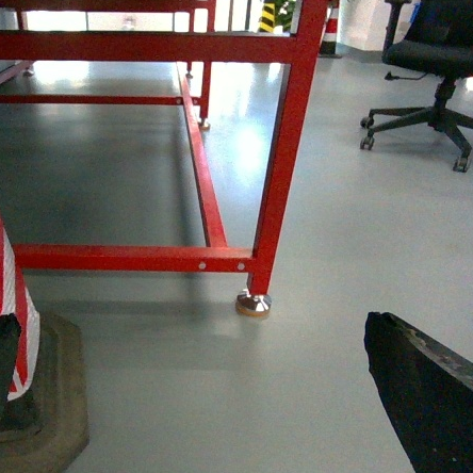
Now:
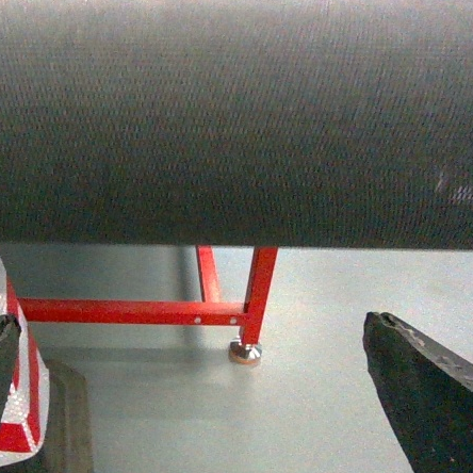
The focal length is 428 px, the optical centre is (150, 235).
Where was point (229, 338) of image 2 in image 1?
[235, 288]
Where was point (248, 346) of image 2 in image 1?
[257, 298]
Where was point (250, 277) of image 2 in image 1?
[259, 220]
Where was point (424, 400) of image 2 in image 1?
on the gripper
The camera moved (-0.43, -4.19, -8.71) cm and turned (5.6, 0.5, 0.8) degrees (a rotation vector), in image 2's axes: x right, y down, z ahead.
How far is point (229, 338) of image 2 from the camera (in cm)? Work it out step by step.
Match in image 1: (235, 288)
Lens distortion: small
Corrected for the turn = (235, 288) rotated by (-5.6, -0.5, -0.8) degrees = (234, 330)
Shift in y = 330 - 338 = -8 px, too small to triangulate
Depth ~ 110.9 cm
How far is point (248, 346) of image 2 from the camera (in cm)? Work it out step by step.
Match in image 1: (257, 298)
Lens distortion: small
Corrected for the turn = (257, 298) rotated by (-5.6, -0.5, -0.8) degrees = (256, 340)
Shift in x = 256 - 248 = 8 px, too small to triangulate
Depth ~ 101.2 cm
